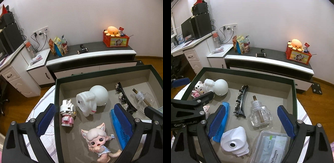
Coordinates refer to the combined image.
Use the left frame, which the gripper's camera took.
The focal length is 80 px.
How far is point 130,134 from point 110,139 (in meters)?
0.084

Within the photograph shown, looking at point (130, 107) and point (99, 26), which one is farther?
point (99, 26)

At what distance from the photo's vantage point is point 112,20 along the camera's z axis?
762mm

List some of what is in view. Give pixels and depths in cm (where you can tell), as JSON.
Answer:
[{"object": "red crate", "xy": [116, 41], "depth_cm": 82.9}, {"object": "white desk", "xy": [14, 70]}, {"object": "pale bedsheet", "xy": [49, 136], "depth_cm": 14.0}, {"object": "blue case", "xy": [118, 129], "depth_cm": 12.1}, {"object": "white elephant lamp", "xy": [92, 99], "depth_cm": 13.7}, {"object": "dark-rimmed box", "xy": [56, 98], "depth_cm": 14.7}]

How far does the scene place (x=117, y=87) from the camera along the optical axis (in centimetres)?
18.3

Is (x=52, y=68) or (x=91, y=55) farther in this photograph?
(x=52, y=68)

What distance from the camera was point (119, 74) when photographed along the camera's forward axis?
0.180m

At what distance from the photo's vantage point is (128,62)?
2.910 ft

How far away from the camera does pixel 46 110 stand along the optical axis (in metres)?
0.087

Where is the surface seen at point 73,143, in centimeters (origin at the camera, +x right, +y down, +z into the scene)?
(-1.9, 13.3, 12.8)

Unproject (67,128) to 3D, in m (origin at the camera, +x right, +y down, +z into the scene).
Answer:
(-0.033, 0.104, 0.148)

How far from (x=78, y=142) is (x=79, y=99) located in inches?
3.81

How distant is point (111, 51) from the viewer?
840 millimetres

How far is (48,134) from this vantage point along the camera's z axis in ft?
0.475

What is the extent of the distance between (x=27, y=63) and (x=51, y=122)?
1016 millimetres

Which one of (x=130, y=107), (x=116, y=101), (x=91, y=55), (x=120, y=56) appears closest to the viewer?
(x=130, y=107)

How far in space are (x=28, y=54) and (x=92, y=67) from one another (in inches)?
36.09

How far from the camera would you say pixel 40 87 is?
114.8 cm
